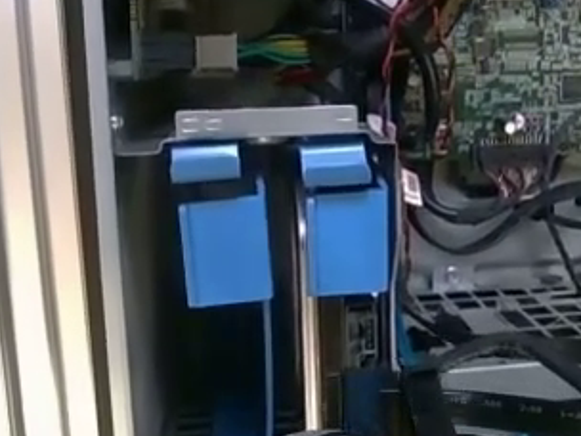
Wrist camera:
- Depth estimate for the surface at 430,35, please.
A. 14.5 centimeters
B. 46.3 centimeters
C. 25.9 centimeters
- C
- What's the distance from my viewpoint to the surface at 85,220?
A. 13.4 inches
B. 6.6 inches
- A
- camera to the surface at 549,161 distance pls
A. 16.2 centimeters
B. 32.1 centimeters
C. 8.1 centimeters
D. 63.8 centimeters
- B
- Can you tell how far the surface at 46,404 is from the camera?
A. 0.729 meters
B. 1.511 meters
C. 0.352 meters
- C
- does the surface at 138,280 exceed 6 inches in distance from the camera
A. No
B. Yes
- B
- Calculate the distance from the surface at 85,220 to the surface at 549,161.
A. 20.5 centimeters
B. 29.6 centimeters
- A
